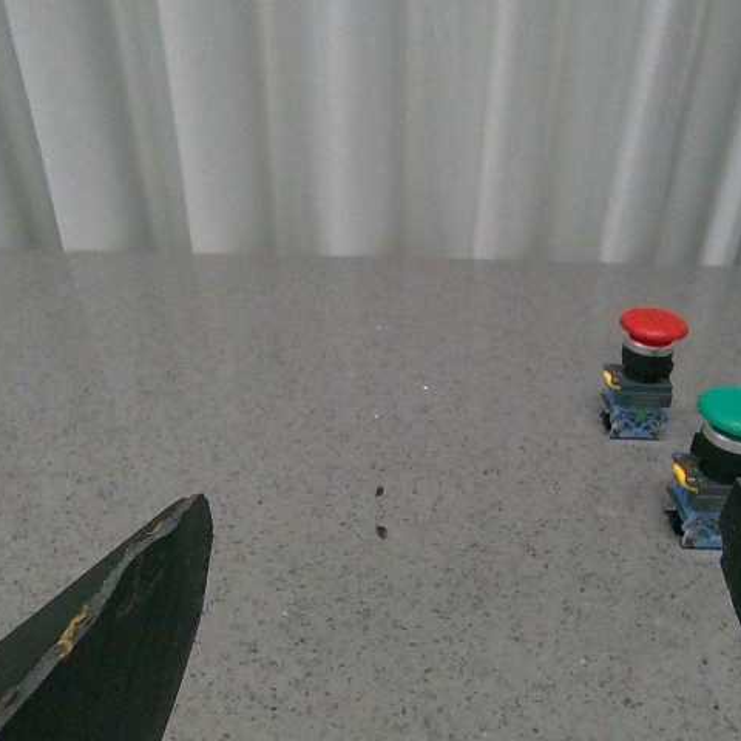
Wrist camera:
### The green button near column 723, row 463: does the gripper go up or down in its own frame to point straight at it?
down

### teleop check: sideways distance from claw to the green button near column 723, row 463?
13.9 cm right

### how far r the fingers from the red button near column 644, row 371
29.8 cm

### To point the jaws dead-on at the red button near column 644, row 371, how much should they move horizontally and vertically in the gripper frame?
13.7 cm right / 10.9 cm down

